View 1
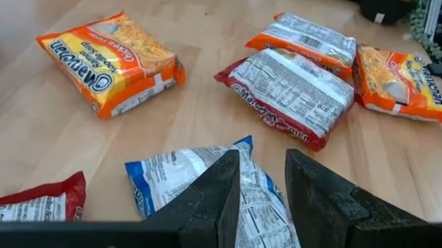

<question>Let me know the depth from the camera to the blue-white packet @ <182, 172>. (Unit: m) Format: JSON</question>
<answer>{"estimate_m": 0.214}</answer>
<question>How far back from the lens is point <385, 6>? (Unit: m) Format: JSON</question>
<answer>{"estimate_m": 0.489}</answer>
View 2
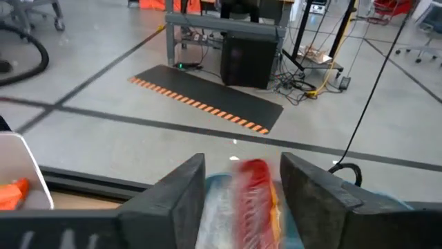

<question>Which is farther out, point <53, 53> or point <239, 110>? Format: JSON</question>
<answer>{"estimate": "point <53, 53>"}</answer>
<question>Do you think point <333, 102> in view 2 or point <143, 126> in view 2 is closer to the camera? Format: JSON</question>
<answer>{"estimate": "point <143, 126> in view 2"}</answer>
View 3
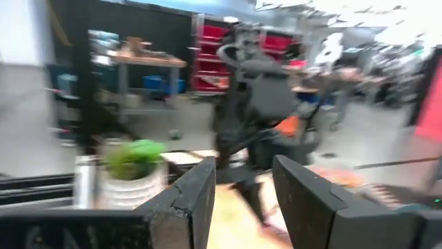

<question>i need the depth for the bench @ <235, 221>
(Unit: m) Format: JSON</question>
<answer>{"estimate_m": 0.514}</answer>
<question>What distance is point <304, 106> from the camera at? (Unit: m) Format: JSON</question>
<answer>{"estimate_m": 3.979}</answer>
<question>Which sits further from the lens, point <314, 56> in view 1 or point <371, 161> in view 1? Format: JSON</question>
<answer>{"estimate": "point <314, 56> in view 1"}</answer>
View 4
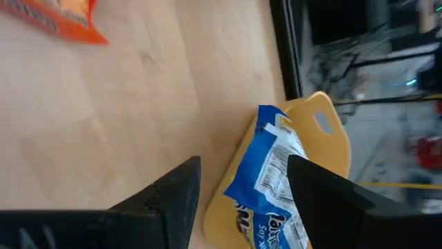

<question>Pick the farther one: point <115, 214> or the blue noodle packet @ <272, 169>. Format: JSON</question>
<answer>{"estimate": "blue noodle packet @ <272, 169>"}</answer>
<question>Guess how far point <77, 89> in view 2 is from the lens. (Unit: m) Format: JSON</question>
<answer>{"estimate_m": 1.975}</answer>
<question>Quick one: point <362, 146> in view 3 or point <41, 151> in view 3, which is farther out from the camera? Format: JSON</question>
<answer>{"estimate": "point <362, 146> in view 3"}</answer>
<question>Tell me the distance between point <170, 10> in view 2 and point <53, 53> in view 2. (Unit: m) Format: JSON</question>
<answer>{"estimate_m": 1.434}</answer>
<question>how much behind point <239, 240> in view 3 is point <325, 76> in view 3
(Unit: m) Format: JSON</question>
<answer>{"estimate_m": 2.964}</answer>
